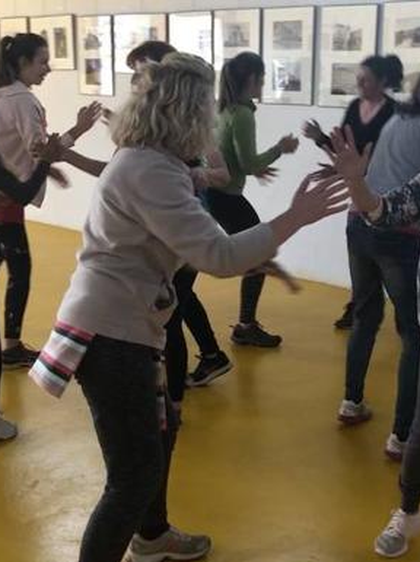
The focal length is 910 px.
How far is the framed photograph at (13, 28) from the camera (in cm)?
913.3
